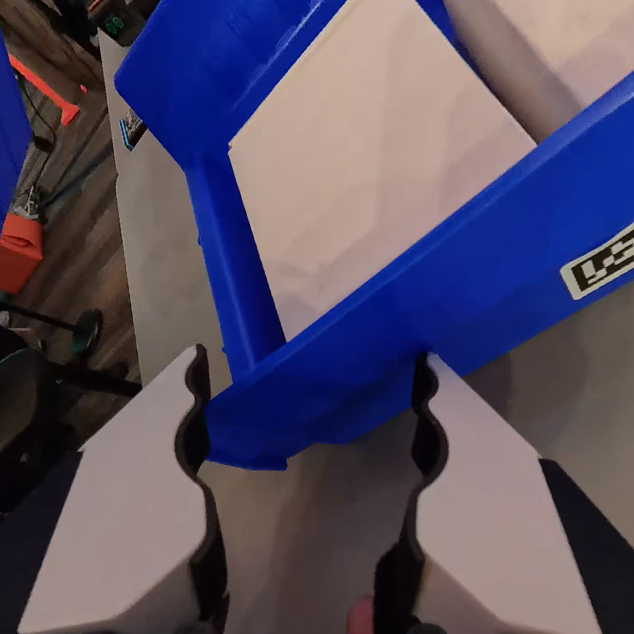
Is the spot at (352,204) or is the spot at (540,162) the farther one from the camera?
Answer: spot at (352,204)
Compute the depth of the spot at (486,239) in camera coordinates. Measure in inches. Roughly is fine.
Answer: 4
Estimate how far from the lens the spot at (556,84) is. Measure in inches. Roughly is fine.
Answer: 6
